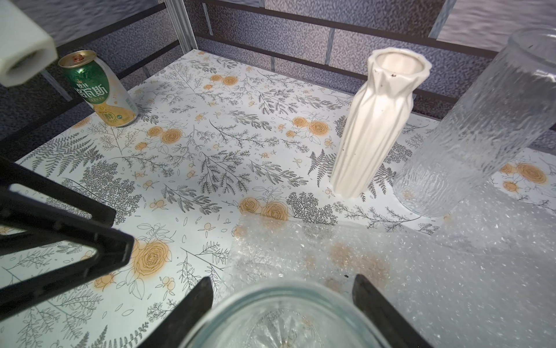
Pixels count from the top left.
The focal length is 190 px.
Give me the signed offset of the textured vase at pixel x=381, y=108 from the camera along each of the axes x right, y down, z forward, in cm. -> 9.8, -6.1, 19.0
